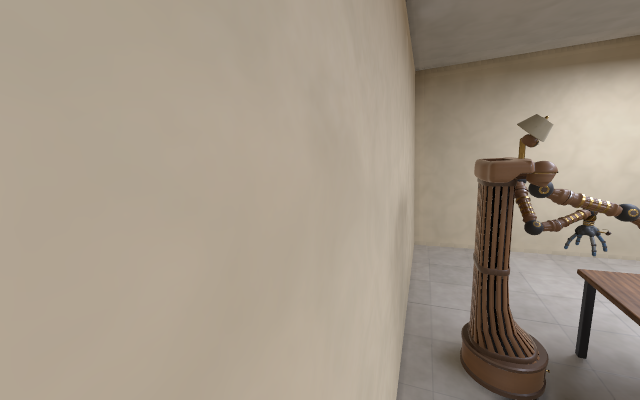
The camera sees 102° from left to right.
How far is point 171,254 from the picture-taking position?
20.8 cm

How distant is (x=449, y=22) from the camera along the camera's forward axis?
2.876m

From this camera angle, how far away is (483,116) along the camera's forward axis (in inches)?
173.01

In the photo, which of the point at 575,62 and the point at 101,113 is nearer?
the point at 101,113

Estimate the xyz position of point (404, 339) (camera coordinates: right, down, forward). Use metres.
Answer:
(0.862, 1.423, 2.657)

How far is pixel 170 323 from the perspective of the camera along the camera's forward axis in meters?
0.208

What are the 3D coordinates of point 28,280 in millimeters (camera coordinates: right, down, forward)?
(-149, 41, 133)

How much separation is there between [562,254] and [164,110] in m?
5.963

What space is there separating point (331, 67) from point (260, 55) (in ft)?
0.908

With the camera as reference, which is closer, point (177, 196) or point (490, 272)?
point (177, 196)

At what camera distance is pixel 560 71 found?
393.2 cm

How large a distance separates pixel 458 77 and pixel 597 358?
407.6 cm

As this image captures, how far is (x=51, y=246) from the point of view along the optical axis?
14.1cm

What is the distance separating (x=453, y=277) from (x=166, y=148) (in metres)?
4.354

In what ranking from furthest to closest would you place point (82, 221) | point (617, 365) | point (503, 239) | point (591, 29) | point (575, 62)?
point (575, 62)
point (591, 29)
point (617, 365)
point (503, 239)
point (82, 221)

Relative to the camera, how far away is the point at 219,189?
256mm

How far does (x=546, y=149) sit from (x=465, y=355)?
12.267 ft

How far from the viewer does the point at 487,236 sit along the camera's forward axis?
1928 mm

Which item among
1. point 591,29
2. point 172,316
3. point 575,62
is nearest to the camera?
point 172,316

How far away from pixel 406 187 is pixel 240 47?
2.770 meters

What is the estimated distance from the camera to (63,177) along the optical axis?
145 mm

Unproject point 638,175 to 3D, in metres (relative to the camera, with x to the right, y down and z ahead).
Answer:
(4.685, -0.360, 3.831)
